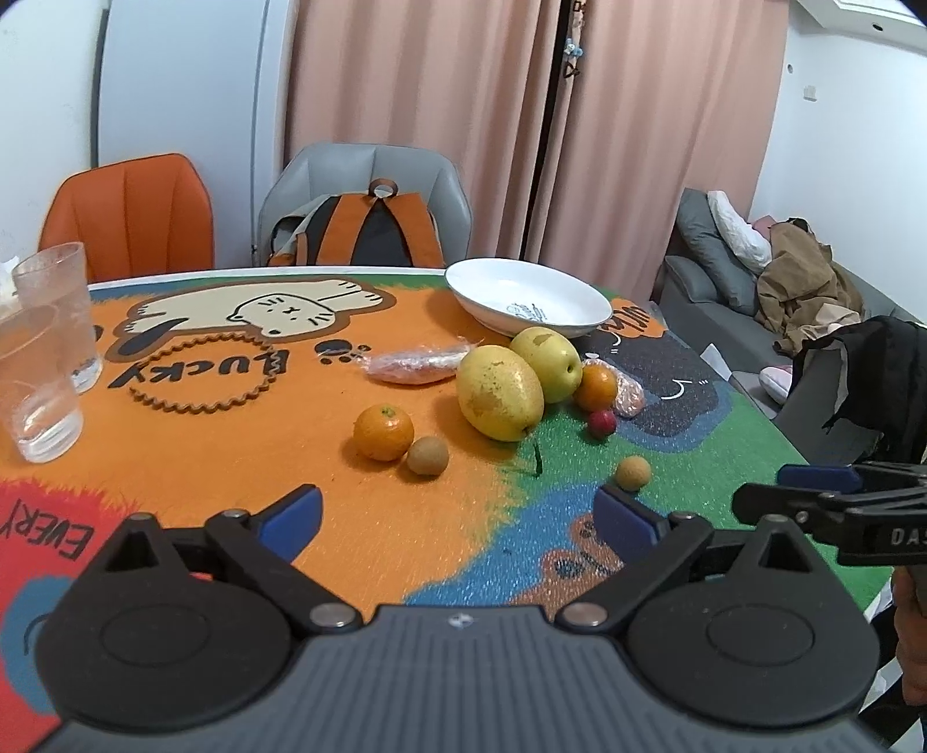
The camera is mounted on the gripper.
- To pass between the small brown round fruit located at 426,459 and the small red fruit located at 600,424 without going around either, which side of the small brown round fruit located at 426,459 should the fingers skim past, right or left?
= right
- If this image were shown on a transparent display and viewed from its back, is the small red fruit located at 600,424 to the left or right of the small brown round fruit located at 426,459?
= left
